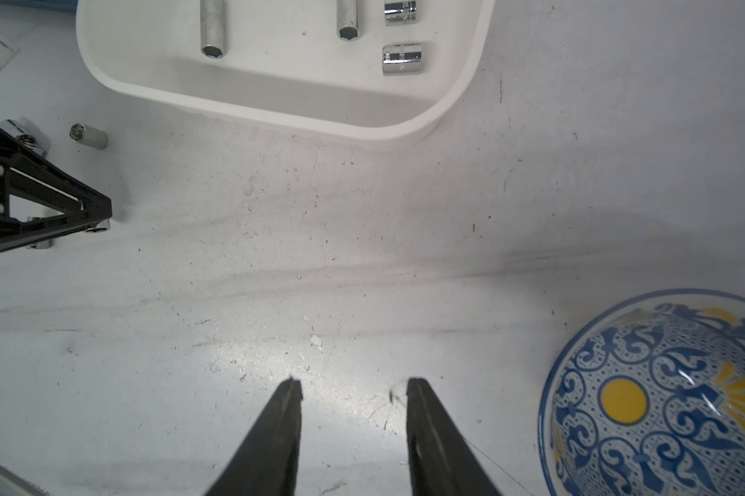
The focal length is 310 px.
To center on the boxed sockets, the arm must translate left.
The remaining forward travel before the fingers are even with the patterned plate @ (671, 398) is 4.8 cm.
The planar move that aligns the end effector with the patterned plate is 16.9 cm right and 6.6 cm down.
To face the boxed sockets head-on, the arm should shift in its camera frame up.
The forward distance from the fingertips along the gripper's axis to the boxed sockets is 21.3 cm.
